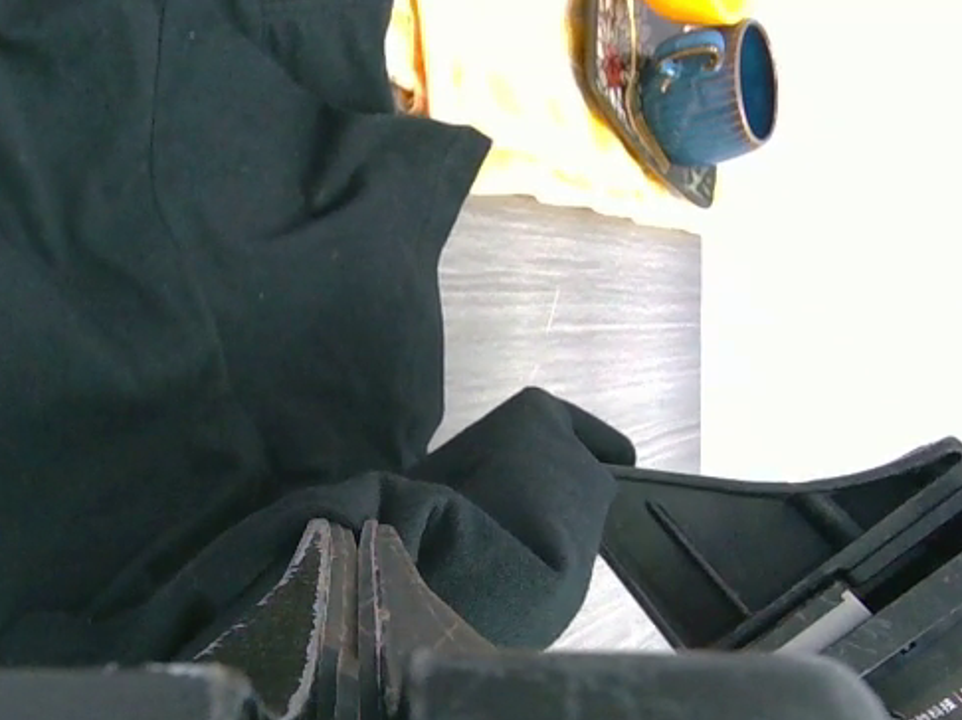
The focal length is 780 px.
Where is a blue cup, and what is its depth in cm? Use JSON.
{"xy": [707, 88], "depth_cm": 46.4}
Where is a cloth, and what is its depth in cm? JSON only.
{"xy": [147, 218], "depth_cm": 24.7}
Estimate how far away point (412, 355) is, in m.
0.338
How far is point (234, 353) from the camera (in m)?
0.280
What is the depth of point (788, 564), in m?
0.237
